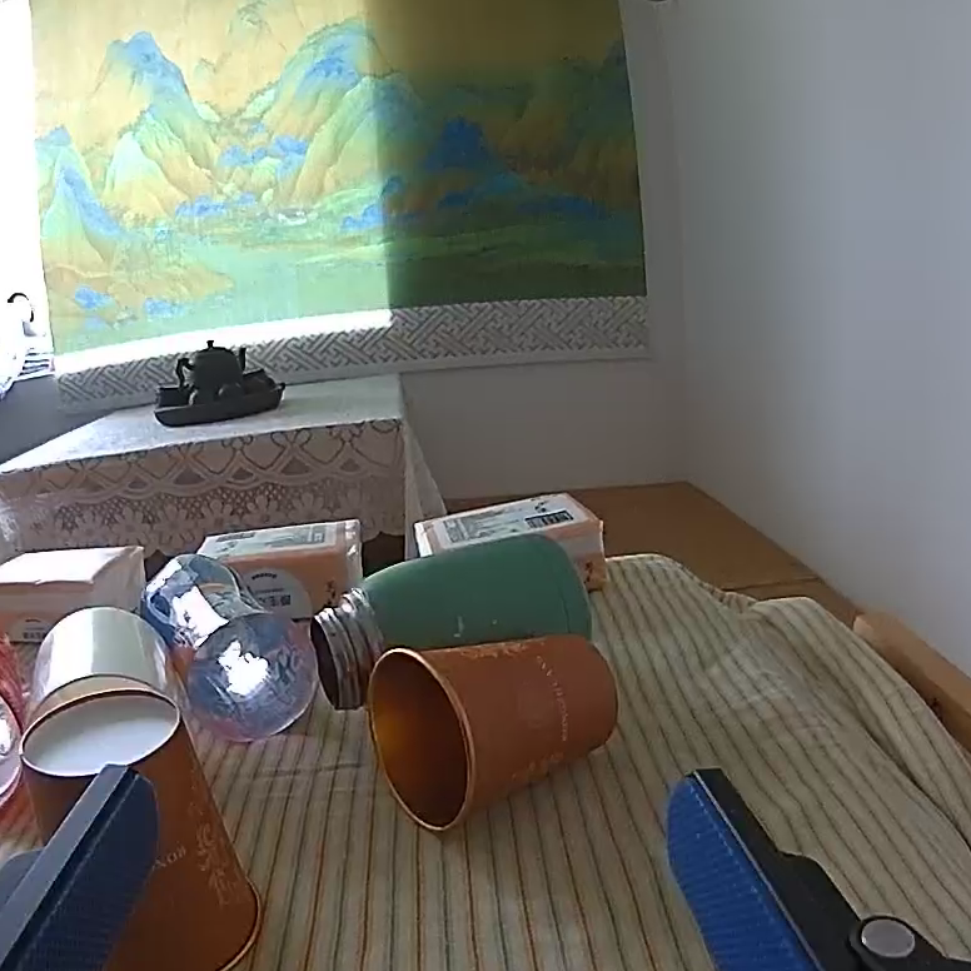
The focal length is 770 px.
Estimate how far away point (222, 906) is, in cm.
22.8
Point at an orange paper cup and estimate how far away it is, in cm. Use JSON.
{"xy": [464, 725], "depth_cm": 26.1}
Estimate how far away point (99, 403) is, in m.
1.765
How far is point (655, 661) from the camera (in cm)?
39.4
